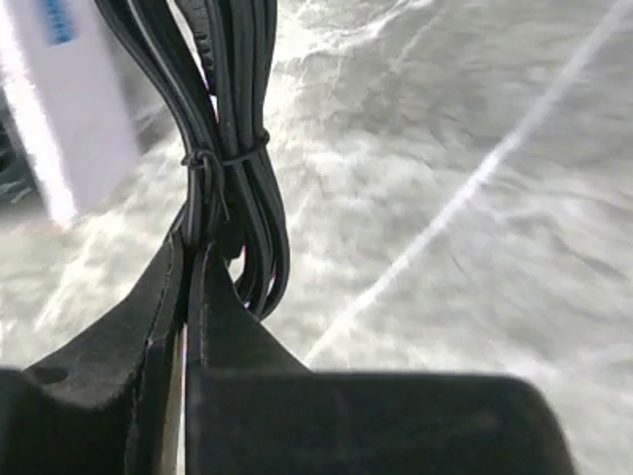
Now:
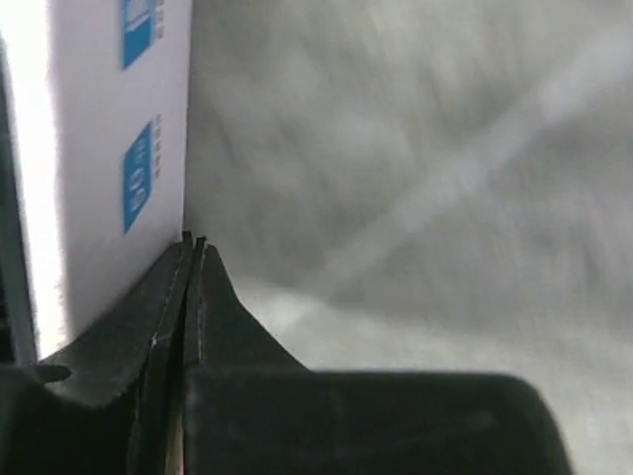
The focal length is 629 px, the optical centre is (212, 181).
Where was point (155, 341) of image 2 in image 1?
on the gripper
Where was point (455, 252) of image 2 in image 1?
[470, 239]
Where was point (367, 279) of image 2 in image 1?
[418, 264]
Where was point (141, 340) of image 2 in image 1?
on the gripper
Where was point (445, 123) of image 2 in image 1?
[451, 158]
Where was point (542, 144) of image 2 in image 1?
[510, 165]
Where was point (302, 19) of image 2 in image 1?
[362, 108]
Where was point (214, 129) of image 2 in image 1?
[314, 177]
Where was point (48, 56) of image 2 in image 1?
moved
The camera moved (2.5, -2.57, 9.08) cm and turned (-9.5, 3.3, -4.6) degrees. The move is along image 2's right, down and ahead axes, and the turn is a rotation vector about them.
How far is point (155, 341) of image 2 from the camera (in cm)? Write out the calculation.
In image 1: it moves with the camera, so can't triangulate
Depth ≈ 8.8 cm
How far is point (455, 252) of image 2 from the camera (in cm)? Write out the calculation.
In image 1: (470, 239)
Lens distortion: small
Without the rotation = (470, 239) rotated by (9.5, -3.3, 4.6) degrees = (426, 153)
Parallax in y = 153 − 252 = -99 px
Pixels from centre = 153 − 181 = -28 px
Depth = (focal length × move down − pixels from centre × move ahead) / parallax = (629 × (-2.57) − (-28) × 9.08) / (-99) = (-1616.53 − (-254.24)) / (-99) = -1362.29 / (-99) = 13.8 cm
